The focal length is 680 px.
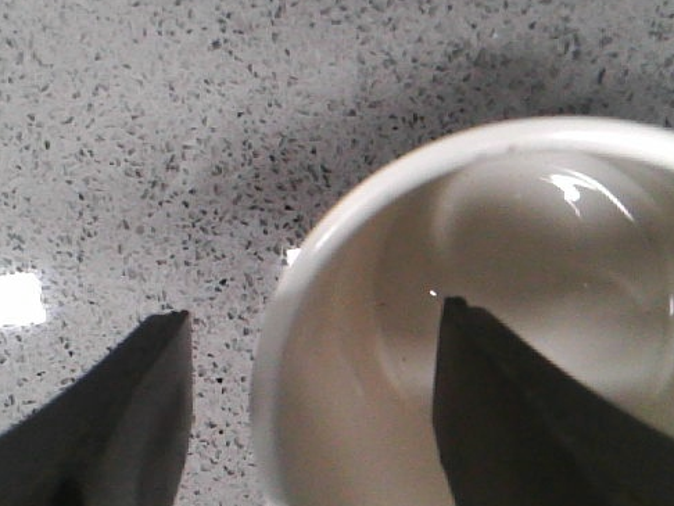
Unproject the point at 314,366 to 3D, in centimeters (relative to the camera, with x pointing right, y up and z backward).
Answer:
(-0.5, -2.4, -14.5)

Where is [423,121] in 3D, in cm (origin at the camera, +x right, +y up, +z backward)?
(2.4, 3.6, -18.5)

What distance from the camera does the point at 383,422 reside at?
0.176 metres

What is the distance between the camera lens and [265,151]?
195 mm

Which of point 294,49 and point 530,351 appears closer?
point 530,351

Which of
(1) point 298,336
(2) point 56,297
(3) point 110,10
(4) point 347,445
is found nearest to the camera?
(1) point 298,336

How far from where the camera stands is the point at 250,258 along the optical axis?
20.2 centimetres

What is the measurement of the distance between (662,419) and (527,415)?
109 millimetres

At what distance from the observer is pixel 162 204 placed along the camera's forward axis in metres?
0.204

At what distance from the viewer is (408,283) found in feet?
0.625

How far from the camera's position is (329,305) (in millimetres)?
167

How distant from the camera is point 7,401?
228 mm

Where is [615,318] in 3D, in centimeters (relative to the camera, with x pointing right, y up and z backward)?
(7.2, -1.7, -18.2)

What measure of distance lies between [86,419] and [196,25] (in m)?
0.139

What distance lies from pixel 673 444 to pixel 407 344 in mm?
116

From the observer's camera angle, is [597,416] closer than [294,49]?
Yes

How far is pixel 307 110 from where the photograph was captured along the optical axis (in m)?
0.190

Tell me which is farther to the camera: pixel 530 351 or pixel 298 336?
pixel 298 336

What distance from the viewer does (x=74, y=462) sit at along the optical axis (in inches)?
2.89

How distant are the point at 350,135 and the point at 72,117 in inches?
3.41

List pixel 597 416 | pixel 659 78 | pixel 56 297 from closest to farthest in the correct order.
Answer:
pixel 597 416
pixel 659 78
pixel 56 297

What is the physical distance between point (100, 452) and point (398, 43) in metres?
0.137

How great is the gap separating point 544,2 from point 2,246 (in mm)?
178
